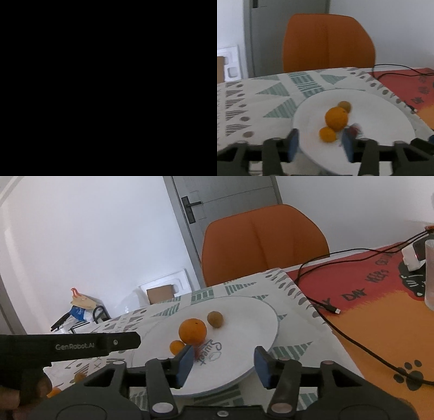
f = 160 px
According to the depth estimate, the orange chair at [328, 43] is 75.3 centimeters from the camera.
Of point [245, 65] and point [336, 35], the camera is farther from point [245, 65].
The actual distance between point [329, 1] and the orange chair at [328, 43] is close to 105.8 centimeters.
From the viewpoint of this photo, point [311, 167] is 20.6 centimeters away.
